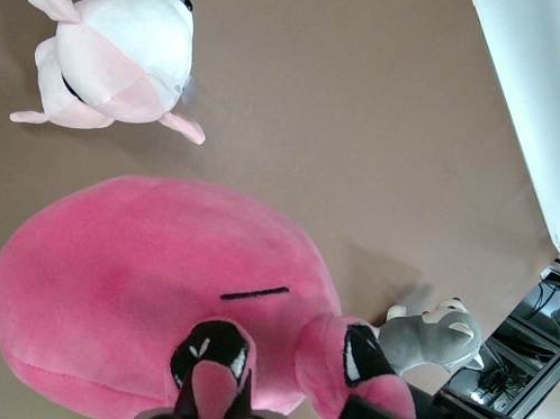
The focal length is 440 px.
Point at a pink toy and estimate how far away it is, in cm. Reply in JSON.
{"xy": [141, 281], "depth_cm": 19.0}
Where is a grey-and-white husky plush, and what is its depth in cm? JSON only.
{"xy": [442, 337], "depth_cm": 76.3}
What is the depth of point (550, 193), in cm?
94.4
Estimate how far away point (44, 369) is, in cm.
18.7
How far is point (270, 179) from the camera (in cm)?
60.8
